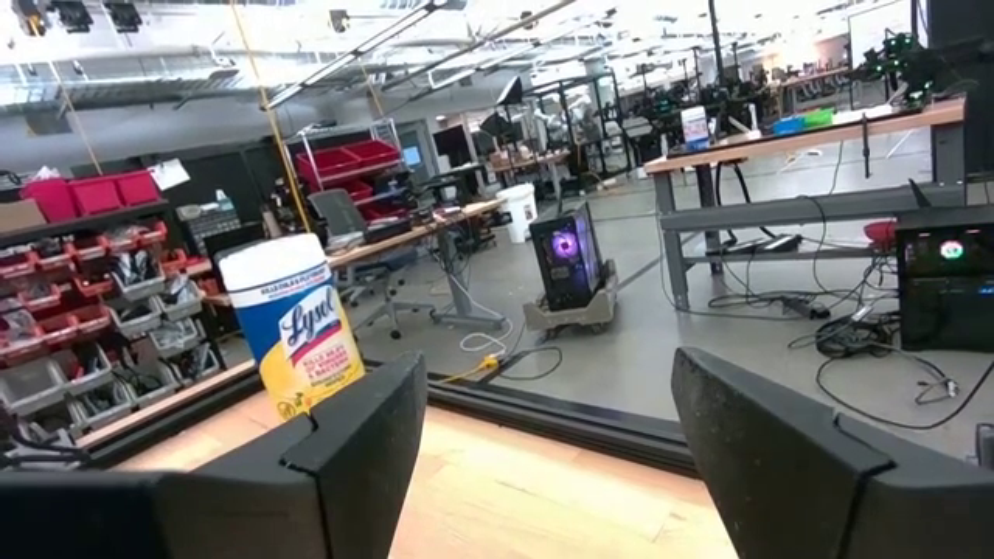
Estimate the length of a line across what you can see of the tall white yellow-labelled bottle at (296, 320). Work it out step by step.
Actual size ≈ 10.0 cm
Opposite edges: (245, 340), (340, 305)
Apparent size = √((340 - 245)² + (340 - 305)²) = 101 px
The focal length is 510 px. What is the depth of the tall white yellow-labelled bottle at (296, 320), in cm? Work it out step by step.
Distance = focal length · actual size / apparent size = 510 · 10.0 / 101 = 50.5 cm
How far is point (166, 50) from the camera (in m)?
3.75
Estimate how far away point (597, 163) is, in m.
4.91
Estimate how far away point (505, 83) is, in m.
4.97
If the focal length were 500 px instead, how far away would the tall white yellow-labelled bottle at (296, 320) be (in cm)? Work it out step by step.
Distance = focal length · actual size / apparent size = 500 · 10.0 / 101 = 49.5 cm
